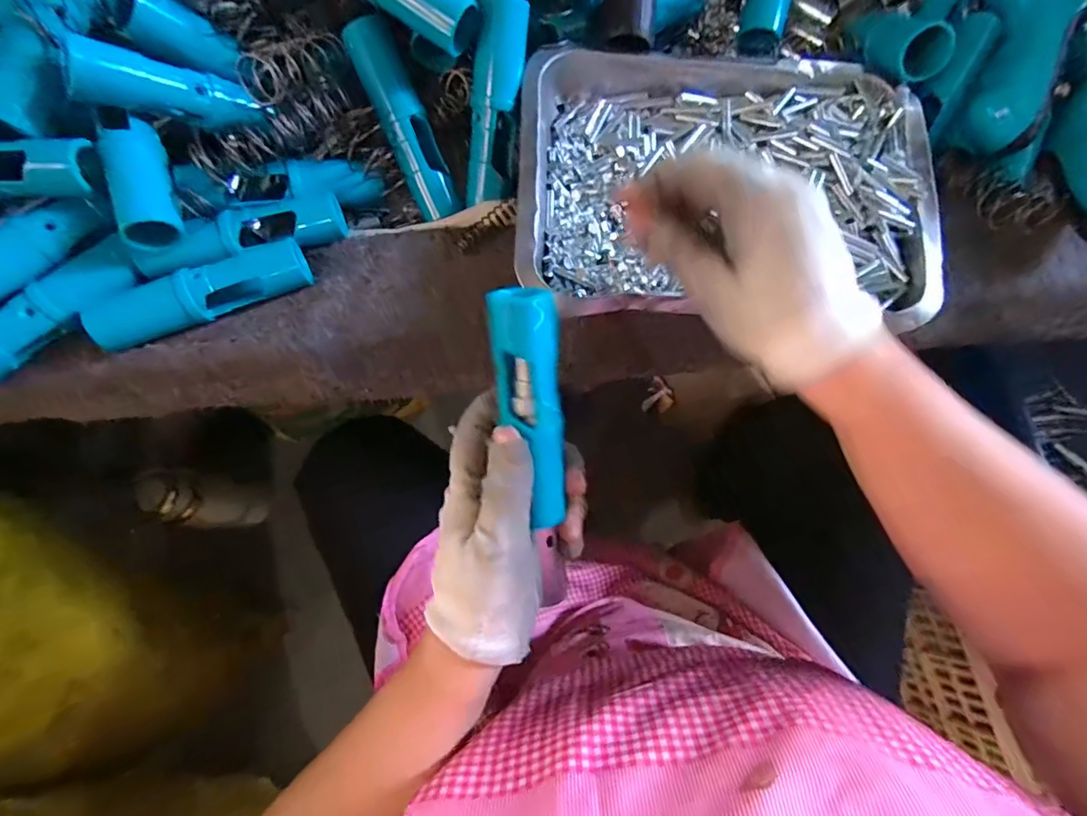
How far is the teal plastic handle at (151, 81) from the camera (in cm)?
29.1
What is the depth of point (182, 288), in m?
0.292
